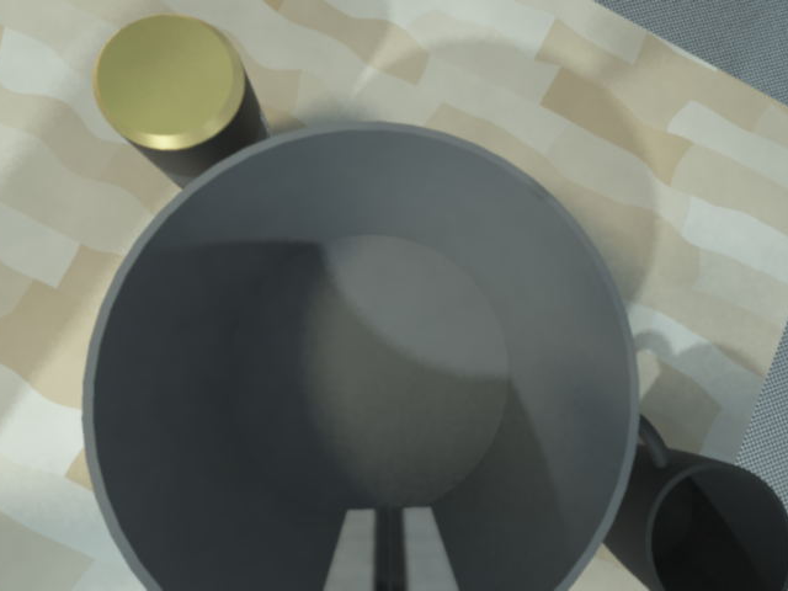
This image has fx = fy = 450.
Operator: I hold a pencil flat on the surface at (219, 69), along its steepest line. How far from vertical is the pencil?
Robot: 90 degrees
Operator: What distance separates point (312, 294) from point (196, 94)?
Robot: 0.145 metres
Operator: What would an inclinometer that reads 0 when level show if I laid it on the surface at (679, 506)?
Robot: 0 degrees
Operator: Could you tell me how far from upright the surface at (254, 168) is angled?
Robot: 3 degrees
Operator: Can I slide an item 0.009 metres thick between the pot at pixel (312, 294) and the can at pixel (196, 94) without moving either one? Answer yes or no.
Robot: Yes
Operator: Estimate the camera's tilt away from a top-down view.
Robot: 8 degrees
